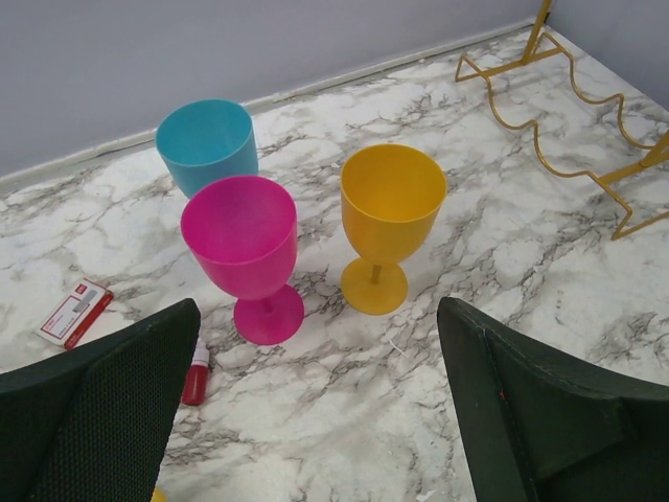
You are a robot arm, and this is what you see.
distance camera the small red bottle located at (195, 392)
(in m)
I'd say 0.38 m.

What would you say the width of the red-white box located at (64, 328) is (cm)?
4 cm wide.

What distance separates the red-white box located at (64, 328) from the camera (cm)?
Around 41 cm.

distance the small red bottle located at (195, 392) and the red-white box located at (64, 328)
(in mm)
Just about 158 mm.

